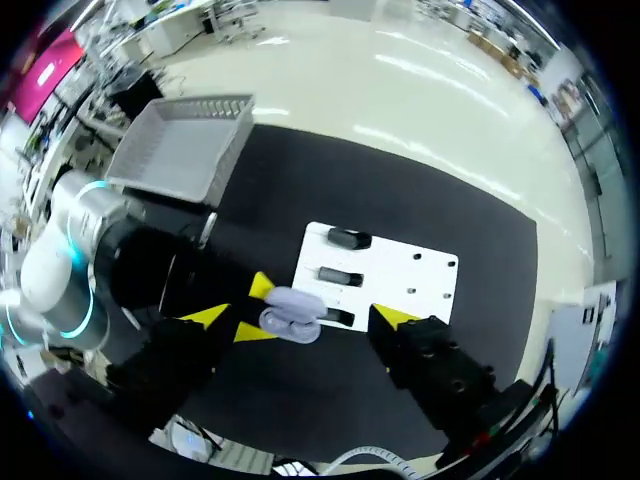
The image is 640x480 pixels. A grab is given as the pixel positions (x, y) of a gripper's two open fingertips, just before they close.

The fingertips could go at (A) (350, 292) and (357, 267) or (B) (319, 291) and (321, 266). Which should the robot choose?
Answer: A

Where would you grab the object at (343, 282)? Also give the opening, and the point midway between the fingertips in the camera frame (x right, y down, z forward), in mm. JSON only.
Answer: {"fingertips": [[328, 252], [346, 300]], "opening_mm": 80, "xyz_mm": [46, 67, 320]}

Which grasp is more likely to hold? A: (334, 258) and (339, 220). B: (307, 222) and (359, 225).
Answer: A

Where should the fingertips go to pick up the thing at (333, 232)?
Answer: [[344, 255], [349, 228]]

